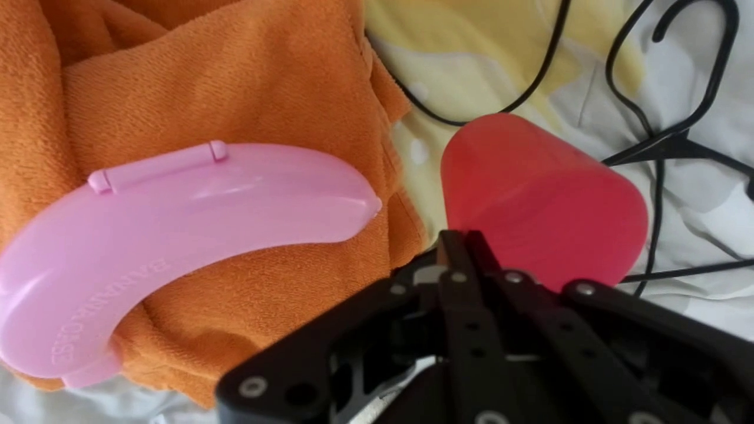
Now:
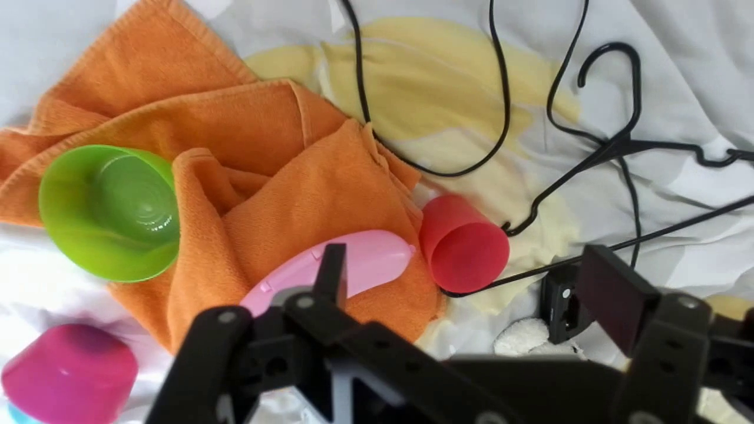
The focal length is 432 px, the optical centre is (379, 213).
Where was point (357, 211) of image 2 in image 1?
[307, 115]
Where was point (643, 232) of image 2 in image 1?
[655, 268]
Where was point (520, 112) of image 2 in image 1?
[567, 57]
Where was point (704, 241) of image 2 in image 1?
[711, 297]
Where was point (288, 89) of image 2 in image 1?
out of view
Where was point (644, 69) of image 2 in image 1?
[737, 43]
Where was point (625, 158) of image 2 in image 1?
[668, 163]
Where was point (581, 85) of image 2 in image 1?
[656, 39]
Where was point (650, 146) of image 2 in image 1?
[704, 154]
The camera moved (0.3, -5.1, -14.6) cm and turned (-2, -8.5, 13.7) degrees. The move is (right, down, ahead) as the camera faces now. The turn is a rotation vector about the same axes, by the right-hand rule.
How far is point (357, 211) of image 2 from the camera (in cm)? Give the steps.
Match in image 1: (307, 115)
Lens distortion: small
With the camera's turn undone = (307, 115) rotated by (2, 8.5, -13.7) degrees = (348, 113)
Disparity in y = 113 − 211 = -98 px
Pixels from centre = 113 − 213 = -100 px
Depth = (focal length × move down − pixels from centre × move ahead) / disparity = (432 × (-5.1) − (-100) × (-14.6)) / (-98) = (-2203.2 − 1460) / (-98) = -3663.2 / (-98) = 37.4 cm
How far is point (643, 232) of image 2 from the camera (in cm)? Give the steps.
Match in image 1: (655, 268)
Lens distortion: small
With the camera's turn undone = (655, 268) rotated by (2, 8.5, -13.7) degrees = (759, 176)
Disparity in x = 759 − 643 = 116 px
Pixels from centre = 759 − 379 = 380 px
Depth = (focal length × move right − pixels from centre × move ahead) / disparity = (432 × 0.3 − 380 × (-14.6)) / 116 = (129.6 − (-5548)) / 116 = 5677.6 / 116 = 48.9 cm
